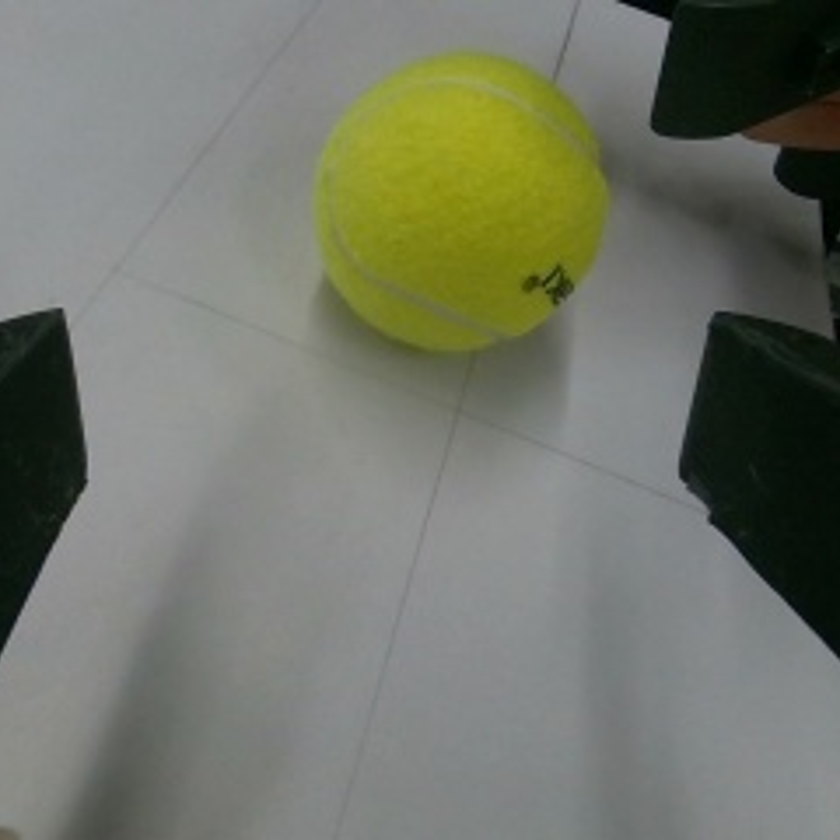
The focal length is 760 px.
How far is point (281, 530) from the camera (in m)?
0.160
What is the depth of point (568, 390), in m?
0.201
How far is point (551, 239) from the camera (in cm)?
15.3
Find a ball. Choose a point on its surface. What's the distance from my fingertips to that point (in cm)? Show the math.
Where the fingertips would meet: pixel (369, 387), depth ≈ 10.8 cm
Ball: pixel (467, 197), depth ≈ 14.7 cm
Forward = object depth − fingertip depth = 14.7 − 10.8 = 3.9 cm
Right of the fingertips ≈ 2.1 cm
Down from the fingertips ≈ -3.9 cm
Distance = √(forward² + right² + down²) = √(3.9² + 2.1² + (-3.9)²) = 5.9 cm
